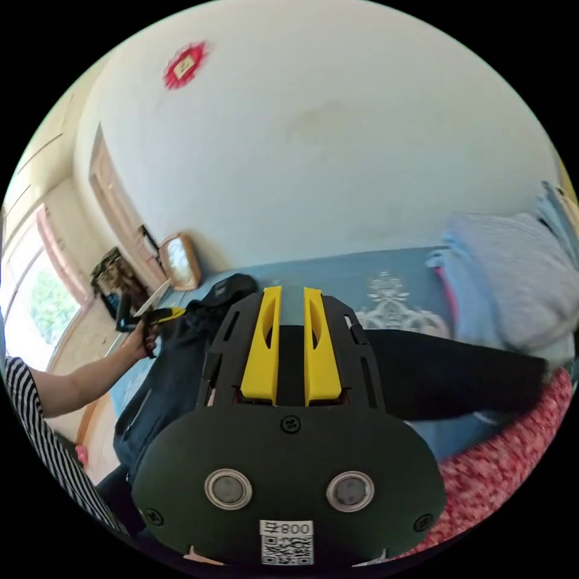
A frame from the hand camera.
<question>Which is farther out, the surface at (x=332, y=155) or the surface at (x=317, y=417)?
a) the surface at (x=317, y=417)
b) the surface at (x=332, y=155)</question>
<answer>b) the surface at (x=332, y=155)</answer>
<question>Which object, the surface at (x=294, y=165) or the surface at (x=176, y=322), has more distance to the camera?
a) the surface at (x=176, y=322)
b) the surface at (x=294, y=165)</question>
<answer>a) the surface at (x=176, y=322)</answer>
<question>Verify: the surface at (x=337, y=221) has smaller depth from the camera than the surface at (x=380, y=341).
a) No
b) Yes</question>
<answer>a) No</answer>
<question>How far is the surface at (x=256, y=353) from me, looking through this camera?
a) 3.9 centimetres
b) 7.3 centimetres</question>
<answer>b) 7.3 centimetres</answer>
